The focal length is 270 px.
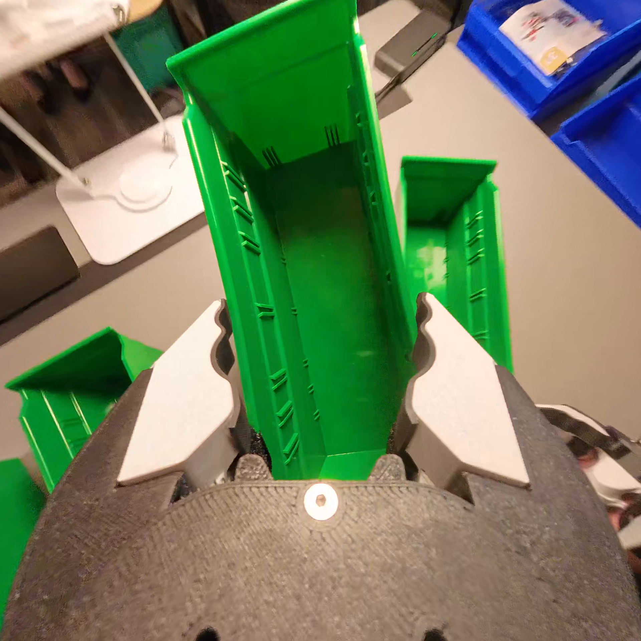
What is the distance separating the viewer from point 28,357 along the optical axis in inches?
13.87

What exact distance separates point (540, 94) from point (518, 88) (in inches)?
1.80

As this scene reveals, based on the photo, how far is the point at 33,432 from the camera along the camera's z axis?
0.242 m

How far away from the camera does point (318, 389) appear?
0.742 feet

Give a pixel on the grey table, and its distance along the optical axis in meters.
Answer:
(562,312), 0.364 meters

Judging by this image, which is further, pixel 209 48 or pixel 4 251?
pixel 4 251

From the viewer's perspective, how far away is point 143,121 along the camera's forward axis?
1449mm

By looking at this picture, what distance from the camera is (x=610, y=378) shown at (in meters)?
0.347

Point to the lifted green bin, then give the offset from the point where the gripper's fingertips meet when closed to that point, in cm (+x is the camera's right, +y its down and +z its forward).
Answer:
(312,242), offset (-0.7, -4.8, 6.9)

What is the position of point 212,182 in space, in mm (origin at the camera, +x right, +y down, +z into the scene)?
(-59, -75, 147)

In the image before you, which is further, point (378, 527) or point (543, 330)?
point (543, 330)

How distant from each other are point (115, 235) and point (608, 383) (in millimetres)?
694

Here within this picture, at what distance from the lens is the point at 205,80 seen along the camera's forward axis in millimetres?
150

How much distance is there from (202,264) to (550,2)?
814 millimetres

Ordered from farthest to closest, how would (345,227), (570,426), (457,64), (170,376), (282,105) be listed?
1. (457,64)
2. (570,426)
3. (345,227)
4. (282,105)
5. (170,376)

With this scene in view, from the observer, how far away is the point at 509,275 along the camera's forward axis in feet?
1.228

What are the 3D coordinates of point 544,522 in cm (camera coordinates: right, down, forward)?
(4.2, 3.8, 5.1)

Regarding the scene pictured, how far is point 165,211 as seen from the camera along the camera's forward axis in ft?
1.282

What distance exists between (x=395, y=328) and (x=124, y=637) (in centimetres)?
16.2
